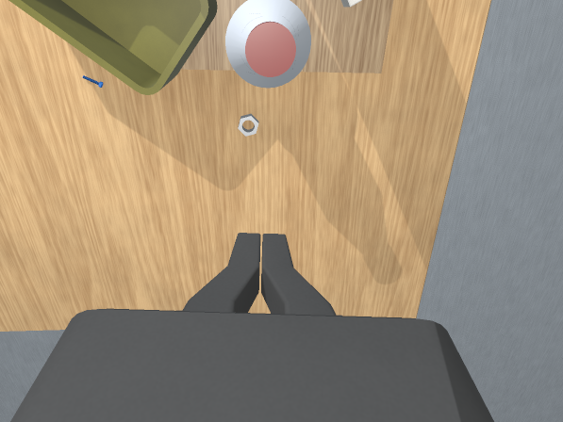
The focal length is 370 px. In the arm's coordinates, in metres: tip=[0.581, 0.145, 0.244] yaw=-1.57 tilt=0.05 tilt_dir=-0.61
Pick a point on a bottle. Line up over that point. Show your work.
Bottle: pixel (268, 40)
Going straight down, the gripper lands at: (258, 95)
Error right in the picture ≈ 0.003 m
Error up in the picture ≈ 0.062 m
Picture right, in the arm's axes = (cos(yaw), sin(yaw)) = (cos(-1.57), sin(-1.57)) = (0.001, -1.000)
Picture up, in the arm's axes = (-sin(yaw), cos(yaw)) = (1.000, 0.001)
Move = error right × picture right + error up × picture up = 0.003 × (0.001, -1.000) + 0.062 × (1.000, 0.001) = (0.062, -0.003) m
Goal = tip + move = (0.581, 0.145) + (0.062, -0.003) = (0.643, 0.142) m
Length of the move = √(0.062² + (-0.003)²) = 0.062 m
Lined up already (within 0.02 m)? 0.062 ≥ 0.02, so no
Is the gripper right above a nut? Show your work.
Nut: pixel (243, 129)
Going straight down, the gripper lands at: (258, 95)
Error right in the picture ≈ -0.015 m
Error up in the picture ≈ -0.034 m
Picture right, in the arm's axes = (cos(yaw), sin(yaw)) = (cos(-1.57), sin(-1.57)) = (0.001, -1.000)
Picture up, in the arm's axes = (-sin(yaw), cos(yaw)) = (1.000, 0.001)
Move = error right × picture right + error up × picture up = -0.015 × (0.001, -1.000) + (-0.034) × (1.000, 0.001) = (-0.034, 0.015) m
Goal = tip + move = (0.581, 0.145) + (-0.034, 0.015) = (0.547, 0.160) m
Length of the move = √((-0.034)² + 0.015²) = 0.037 m
Lined up (within 0.02 m)? 0.037 ≥ 0.02, so no
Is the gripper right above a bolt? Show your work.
Bolt: pixel (93, 81)
Going straight down, the gripper lands at: (258, 95)
Error right in the picture ≈ -0.163 m
Error up in the picture ≈ 0.010 m
Picture right, in the arm's axes = (cos(yaw), sin(yaw)) = (cos(-1.57), sin(-1.57)) = (0.001, -1.000)
Picture up, in the arm's axes = (-sin(yaw), cos(yaw)) = (1.000, 0.001)
Move = error right × picture right + error up × picture up = -0.163 × (0.001, -1.000) + 0.010 × (1.000, 0.001) = (0.010, 0.163) m
Goal = tip + move = (0.581, 0.145) + (0.010, 0.163) = (0.591, 0.308) m
Length of the move = √(0.010² + 0.163²) = 0.163 m
Lined up (within 0.02 m)? 0.163 ≥ 0.02, so no
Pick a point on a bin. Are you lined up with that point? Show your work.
Bin: pixel (121, 25)
Going straight down, the gripper lands at: (258, 95)
Error right in the picture ≈ -0.128 m
Error up in the picture ≈ 0.060 m
Picture right, in the arm's axes = (cos(yaw), sin(yaw)) = (cos(-1.57), sin(-1.57)) = (0.001, -1.000)
Picture up, in the arm's axes = (-sin(yaw), cos(yaw)) = (1.000, 0.001)
Move = error right × picture right + error up × picture up = -0.128 × (0.001, -1.000) + 0.060 × (1.000, 0.001) = (0.060, 0.128) m
Goal = tip + move = (0.581, 0.145) + (0.060, 0.128) = (0.641, 0.273) m
Length of the move = √(0.060² + 0.128²) = 0.141 m
Lined up (within 0.02 m)? 0.141 ≥ 0.02, so no
